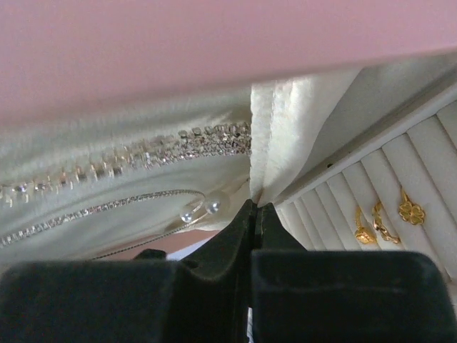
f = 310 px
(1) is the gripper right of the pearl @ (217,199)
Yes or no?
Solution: Yes.
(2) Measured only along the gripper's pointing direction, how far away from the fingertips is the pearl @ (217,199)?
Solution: Approximately 0.016 m.
